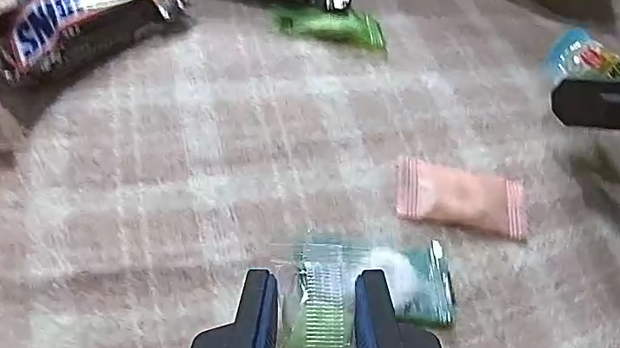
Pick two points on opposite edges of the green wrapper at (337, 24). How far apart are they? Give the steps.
Real size ≈ 4.6 cm
Endpoints: (273, 13), (382, 33)
Size in pixels = √((382 − 273)² + (33 − 13)²) = 111 px
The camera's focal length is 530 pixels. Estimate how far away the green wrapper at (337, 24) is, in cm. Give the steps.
Distance = focal length × real size / size in pixels = 530 × 4.6 / 111 = 22.0 cm
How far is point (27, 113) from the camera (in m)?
0.15
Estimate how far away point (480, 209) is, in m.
0.17
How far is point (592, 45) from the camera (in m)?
0.19
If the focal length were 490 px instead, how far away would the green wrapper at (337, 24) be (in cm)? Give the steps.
Distance = focal length × real size / size in pixels = 490 × 4.6 / 111 = 20.3 cm
